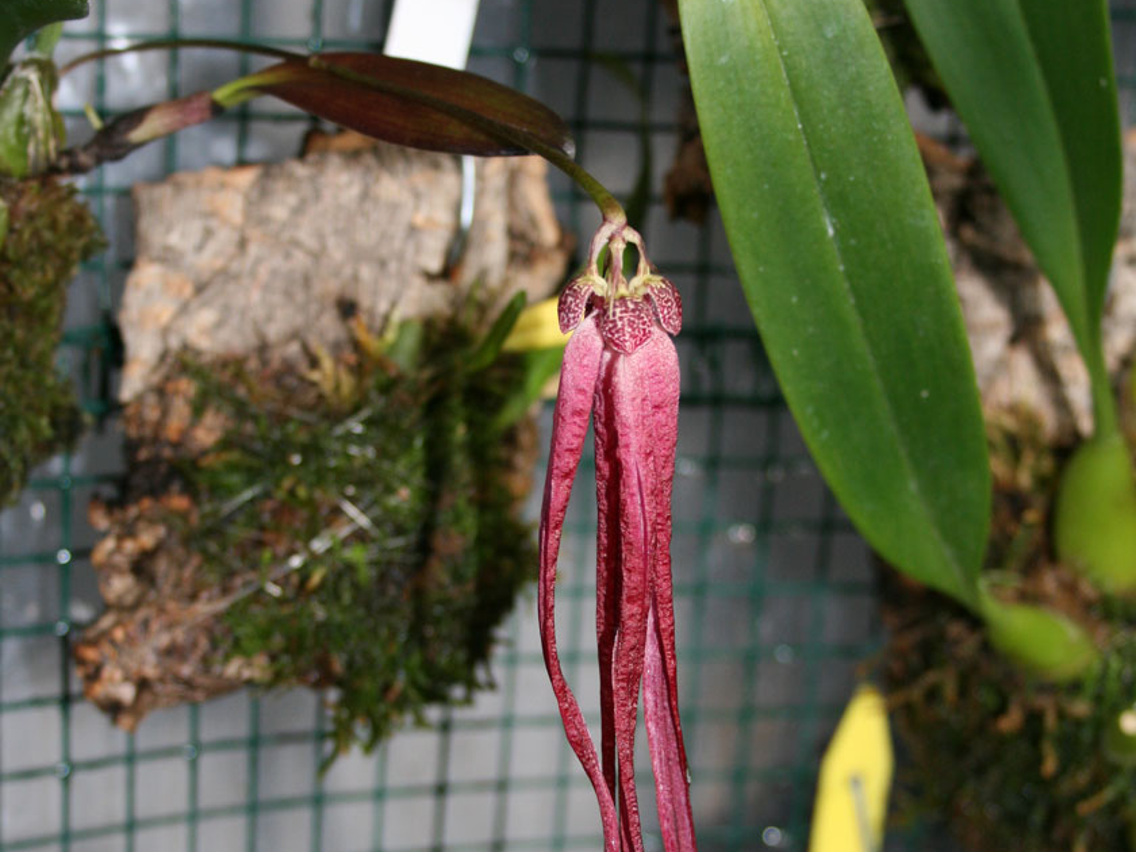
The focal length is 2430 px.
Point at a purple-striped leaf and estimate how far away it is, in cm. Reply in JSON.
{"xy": [407, 103], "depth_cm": 46.5}
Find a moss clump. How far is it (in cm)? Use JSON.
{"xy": [367, 519], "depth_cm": 53.8}
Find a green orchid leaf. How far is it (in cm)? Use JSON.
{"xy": [837, 227], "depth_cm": 46.8}
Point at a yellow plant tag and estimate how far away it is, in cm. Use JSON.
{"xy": [848, 809], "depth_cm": 64.1}
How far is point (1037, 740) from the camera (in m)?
0.600
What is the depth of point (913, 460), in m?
0.507
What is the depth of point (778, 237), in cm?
46.5
